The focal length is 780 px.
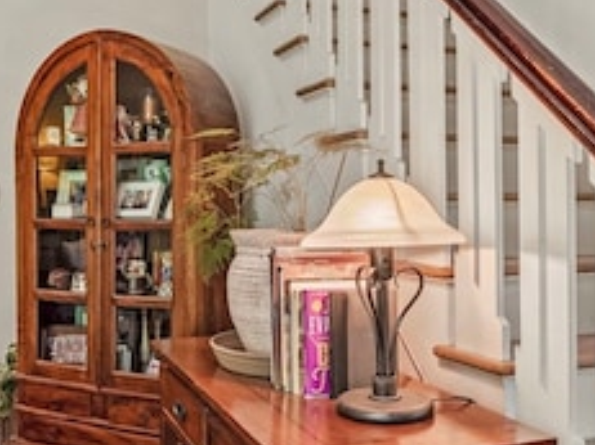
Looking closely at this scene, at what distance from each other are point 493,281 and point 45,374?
2.10 m

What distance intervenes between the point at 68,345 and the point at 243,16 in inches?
60.8

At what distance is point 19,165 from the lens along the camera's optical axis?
313cm

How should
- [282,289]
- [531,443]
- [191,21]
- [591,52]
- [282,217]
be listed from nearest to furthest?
[531,443]
[282,289]
[591,52]
[282,217]
[191,21]

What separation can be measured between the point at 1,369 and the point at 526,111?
264 cm

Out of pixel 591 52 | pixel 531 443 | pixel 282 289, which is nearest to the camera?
pixel 531 443

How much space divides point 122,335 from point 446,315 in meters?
1.60

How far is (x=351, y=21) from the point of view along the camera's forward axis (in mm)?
2188

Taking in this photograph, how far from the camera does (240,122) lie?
10.7ft

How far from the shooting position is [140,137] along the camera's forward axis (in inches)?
118

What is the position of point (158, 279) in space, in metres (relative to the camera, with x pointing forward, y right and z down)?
(3.02, -0.55, 0.22)

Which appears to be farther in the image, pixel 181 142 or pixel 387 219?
pixel 181 142

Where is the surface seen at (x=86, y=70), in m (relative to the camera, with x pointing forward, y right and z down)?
(3.03, -0.84, -0.60)

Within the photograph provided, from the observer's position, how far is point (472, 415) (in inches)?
62.9

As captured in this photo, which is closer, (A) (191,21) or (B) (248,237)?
(B) (248,237)

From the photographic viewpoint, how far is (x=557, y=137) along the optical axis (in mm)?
1455

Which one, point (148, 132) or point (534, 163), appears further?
point (148, 132)

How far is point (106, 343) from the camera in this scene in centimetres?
298

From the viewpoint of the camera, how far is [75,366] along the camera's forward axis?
3.06 metres

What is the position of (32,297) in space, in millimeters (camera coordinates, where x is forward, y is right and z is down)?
(3106, -1076, 299)

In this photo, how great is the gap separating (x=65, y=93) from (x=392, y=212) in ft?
6.50

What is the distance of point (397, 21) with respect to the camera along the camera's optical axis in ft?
6.42

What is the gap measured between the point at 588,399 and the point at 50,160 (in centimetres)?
233
